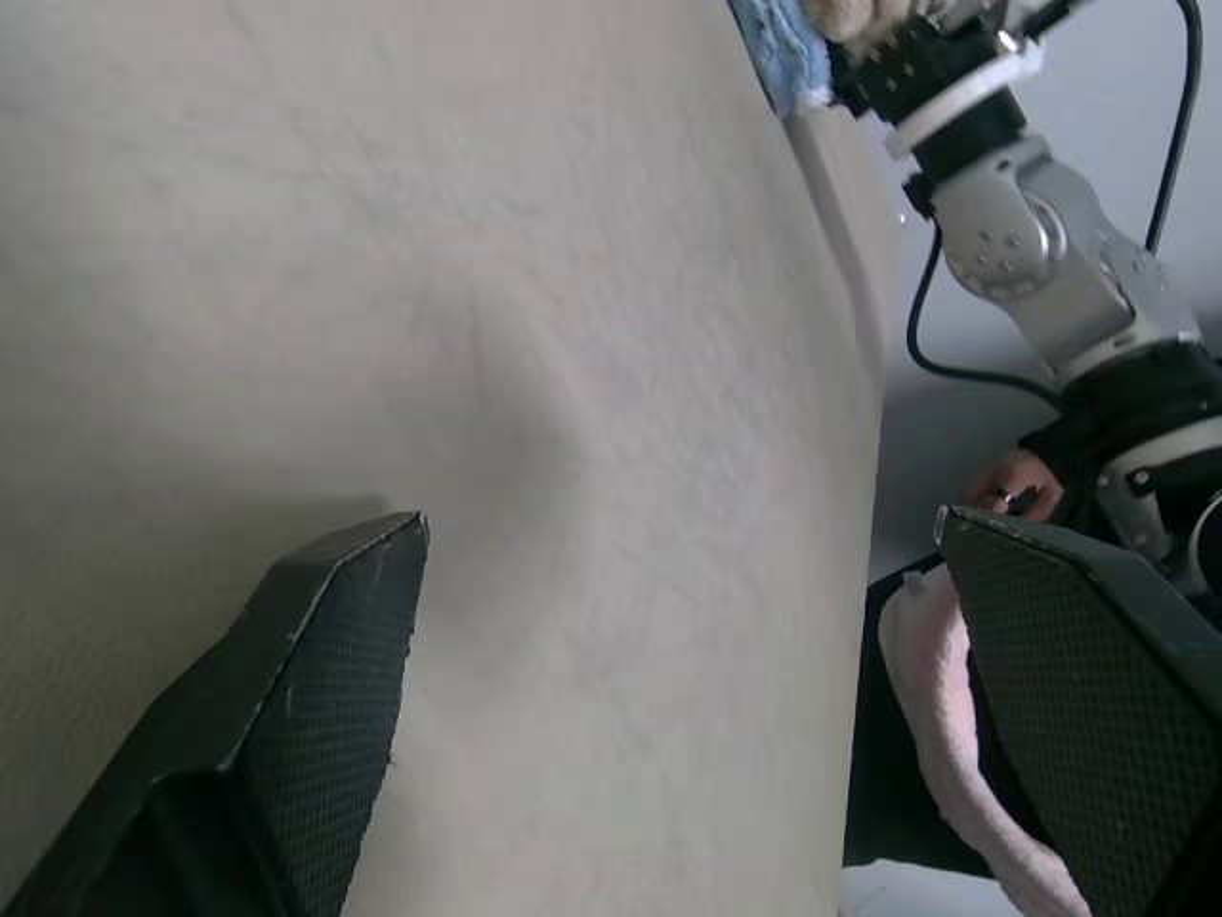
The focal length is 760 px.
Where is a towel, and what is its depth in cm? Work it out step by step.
Position in the image: (787, 48)
Edges: (752, 63), (822, 36)
Span in the image = √((822 − 752)² + (63 − 36)²) = 75 px
Actual span ≈ 3.1 cm
Depth = focal length × actual span ÷ span in the image = 760 × 3.1 ÷ 75 = 31.4 cm
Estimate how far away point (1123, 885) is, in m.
0.066
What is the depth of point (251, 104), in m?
0.101
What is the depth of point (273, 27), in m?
0.108
